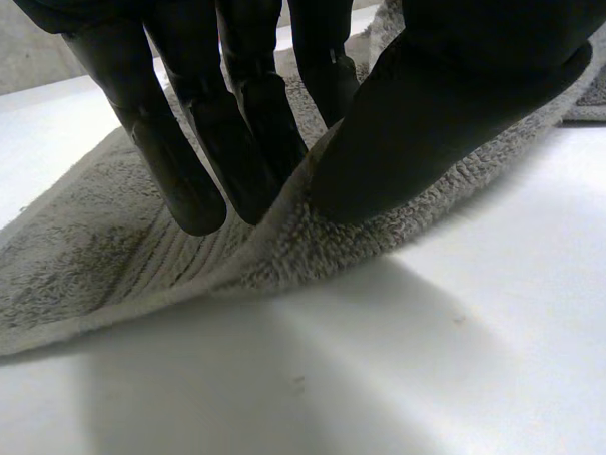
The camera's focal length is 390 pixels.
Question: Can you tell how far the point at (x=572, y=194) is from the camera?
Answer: 13.7 centimetres or so.

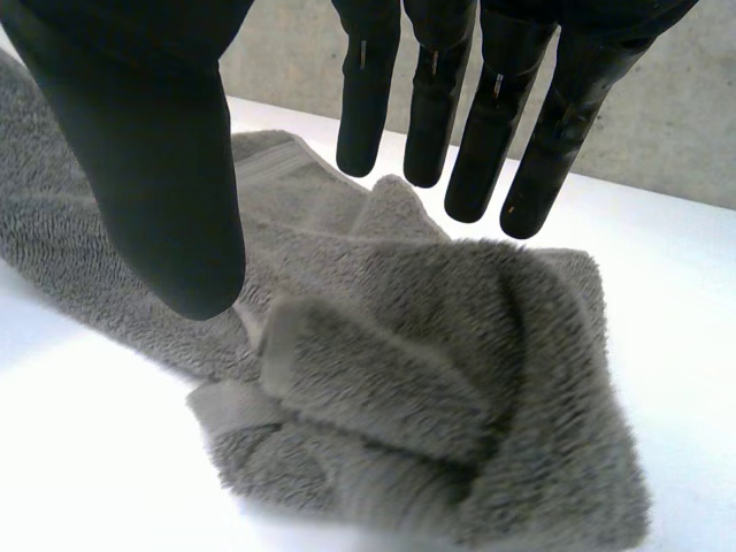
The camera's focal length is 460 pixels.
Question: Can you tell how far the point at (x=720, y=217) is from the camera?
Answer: 52.2 centimetres or so.

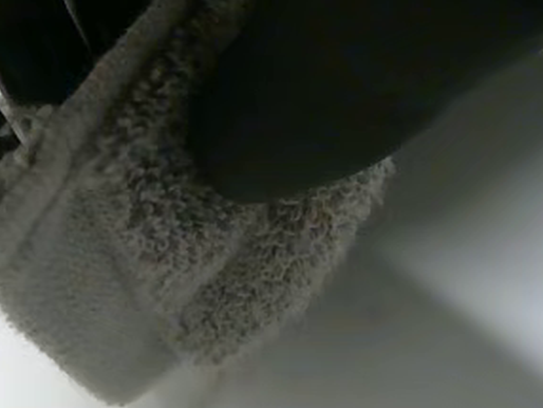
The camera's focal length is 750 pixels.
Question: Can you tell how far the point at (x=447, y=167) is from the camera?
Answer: 23.2 centimetres or so.

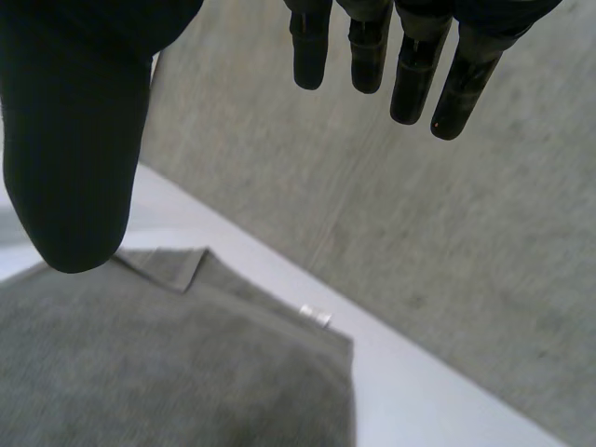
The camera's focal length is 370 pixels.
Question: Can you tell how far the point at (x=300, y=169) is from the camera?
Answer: 74.8 centimetres or so.

